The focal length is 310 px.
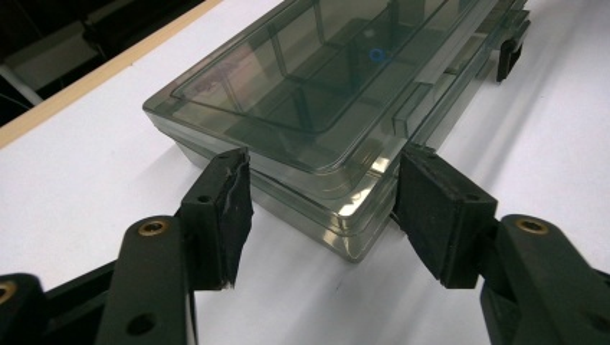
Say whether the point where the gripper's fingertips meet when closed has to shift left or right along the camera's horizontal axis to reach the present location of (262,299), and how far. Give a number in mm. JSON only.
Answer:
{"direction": "left", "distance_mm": 28}

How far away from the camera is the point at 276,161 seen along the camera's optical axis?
0.10 m

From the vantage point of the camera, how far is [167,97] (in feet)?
0.56

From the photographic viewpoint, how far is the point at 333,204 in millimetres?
95

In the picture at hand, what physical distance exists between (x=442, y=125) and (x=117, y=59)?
15.67 inches

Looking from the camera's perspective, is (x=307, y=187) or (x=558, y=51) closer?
(x=307, y=187)

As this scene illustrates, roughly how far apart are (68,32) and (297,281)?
63.26 inches

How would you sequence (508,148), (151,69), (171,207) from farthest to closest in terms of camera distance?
(151,69), (171,207), (508,148)

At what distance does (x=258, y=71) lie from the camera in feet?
0.67

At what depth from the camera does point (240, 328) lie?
5.01 inches

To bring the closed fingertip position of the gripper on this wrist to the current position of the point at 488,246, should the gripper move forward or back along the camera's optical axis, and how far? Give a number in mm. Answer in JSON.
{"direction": "back", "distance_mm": 44}

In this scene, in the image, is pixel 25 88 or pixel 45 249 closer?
pixel 45 249

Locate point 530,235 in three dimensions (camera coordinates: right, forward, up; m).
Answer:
(0.046, 0.063, -0.013)

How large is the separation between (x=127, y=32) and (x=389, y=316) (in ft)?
3.73

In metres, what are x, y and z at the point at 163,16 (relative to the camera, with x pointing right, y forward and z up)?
(-0.453, 0.992, 0.500)

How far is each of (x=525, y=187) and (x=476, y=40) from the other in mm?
74

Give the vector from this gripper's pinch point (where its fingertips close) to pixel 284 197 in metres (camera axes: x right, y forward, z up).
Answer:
(-0.017, -0.003, -0.007)

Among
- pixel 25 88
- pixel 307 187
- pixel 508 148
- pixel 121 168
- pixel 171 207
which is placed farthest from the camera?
pixel 25 88

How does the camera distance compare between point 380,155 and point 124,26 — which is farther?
point 124,26

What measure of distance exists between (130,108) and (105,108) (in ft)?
0.09

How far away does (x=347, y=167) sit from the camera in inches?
3.76

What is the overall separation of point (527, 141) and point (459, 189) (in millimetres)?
116

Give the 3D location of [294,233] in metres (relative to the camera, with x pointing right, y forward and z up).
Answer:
(-0.005, 0.151, -0.029)

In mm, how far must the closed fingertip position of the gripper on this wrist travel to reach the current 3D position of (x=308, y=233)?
41

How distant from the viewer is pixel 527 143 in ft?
0.51

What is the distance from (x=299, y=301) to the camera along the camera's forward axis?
13.0 cm

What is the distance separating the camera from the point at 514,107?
0.17 m
